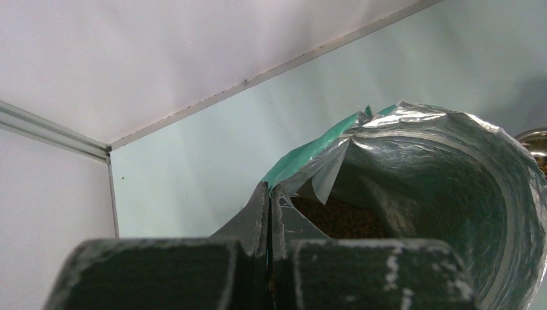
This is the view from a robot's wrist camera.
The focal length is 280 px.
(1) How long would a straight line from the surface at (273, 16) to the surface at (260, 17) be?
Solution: 2.4 centimeters.
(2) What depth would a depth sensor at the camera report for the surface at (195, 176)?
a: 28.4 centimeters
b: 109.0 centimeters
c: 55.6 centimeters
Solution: c
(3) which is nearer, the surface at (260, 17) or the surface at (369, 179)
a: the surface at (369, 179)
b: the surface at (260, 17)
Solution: a
